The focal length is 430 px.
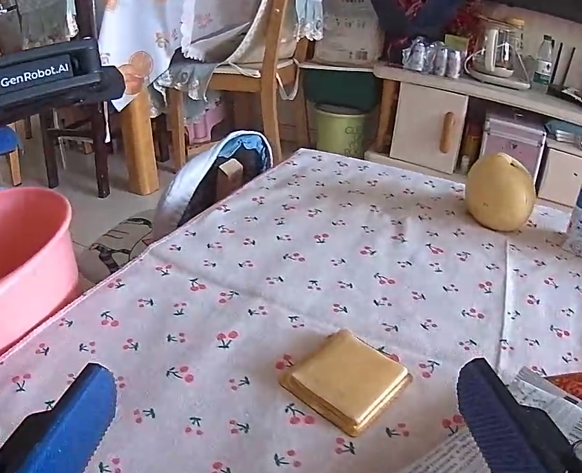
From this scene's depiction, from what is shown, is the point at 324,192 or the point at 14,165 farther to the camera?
the point at 14,165

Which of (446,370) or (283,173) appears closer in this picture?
(446,370)

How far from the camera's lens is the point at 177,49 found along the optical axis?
1.363 m

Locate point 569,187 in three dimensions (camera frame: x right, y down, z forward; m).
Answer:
(0.947, -0.172, 1.217)

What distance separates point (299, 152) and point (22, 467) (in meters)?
0.562

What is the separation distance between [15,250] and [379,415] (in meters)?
0.395

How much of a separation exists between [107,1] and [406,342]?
4.299 ft

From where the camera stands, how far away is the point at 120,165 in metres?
1.713

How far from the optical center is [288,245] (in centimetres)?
38.3

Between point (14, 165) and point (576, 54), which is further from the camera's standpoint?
point (14, 165)

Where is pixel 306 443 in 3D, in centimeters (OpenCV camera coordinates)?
(0.9, 11.2, 21.1)

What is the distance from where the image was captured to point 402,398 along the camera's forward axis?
9.37 inches

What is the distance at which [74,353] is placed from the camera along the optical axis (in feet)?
0.843

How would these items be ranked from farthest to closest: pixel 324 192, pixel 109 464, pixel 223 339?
pixel 324 192 → pixel 223 339 → pixel 109 464

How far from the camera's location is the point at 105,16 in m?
1.094

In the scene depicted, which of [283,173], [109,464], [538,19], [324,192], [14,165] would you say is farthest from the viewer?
[14,165]

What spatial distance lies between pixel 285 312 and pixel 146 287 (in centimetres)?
11.4

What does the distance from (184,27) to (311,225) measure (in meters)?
1.045

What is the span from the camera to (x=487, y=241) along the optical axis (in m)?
0.398

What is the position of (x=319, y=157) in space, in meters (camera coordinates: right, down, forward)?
(0.040, -0.109, 0.578)

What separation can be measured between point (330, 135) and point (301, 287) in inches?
53.51

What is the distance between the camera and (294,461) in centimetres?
20.1

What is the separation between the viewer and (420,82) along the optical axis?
131.4cm
